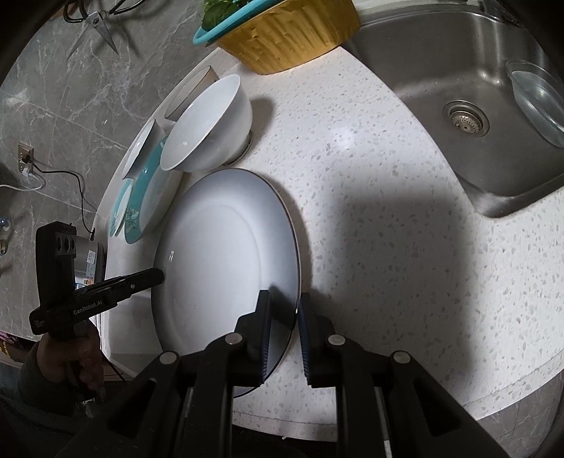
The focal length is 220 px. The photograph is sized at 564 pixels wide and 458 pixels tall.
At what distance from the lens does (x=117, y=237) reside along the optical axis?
0.491 metres

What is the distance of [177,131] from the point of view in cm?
21.0

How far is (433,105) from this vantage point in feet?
0.996

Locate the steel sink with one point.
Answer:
(458, 81)

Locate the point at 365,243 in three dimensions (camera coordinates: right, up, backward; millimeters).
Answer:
(49, 0, -124)

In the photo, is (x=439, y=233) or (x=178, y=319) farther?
(x=178, y=319)

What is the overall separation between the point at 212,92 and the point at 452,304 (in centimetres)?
28.7

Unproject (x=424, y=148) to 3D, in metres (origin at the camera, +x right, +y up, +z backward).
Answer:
(0.096, 0.065, -0.114)

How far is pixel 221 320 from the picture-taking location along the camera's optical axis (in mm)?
155

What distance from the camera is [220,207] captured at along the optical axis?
0.589 feet

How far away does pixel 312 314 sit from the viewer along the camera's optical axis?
0.313 ft

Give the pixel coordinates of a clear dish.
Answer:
(535, 98)

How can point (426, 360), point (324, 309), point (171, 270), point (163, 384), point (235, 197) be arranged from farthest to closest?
point (171, 270) > point (235, 197) > point (324, 309) > point (426, 360) > point (163, 384)

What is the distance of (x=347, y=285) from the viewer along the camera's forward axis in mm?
124

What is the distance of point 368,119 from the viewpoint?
14.4 cm

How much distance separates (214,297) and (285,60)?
296 mm

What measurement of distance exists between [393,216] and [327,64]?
8.59 inches

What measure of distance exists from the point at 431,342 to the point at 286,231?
11.2 centimetres

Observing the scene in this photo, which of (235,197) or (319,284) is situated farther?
(235,197)
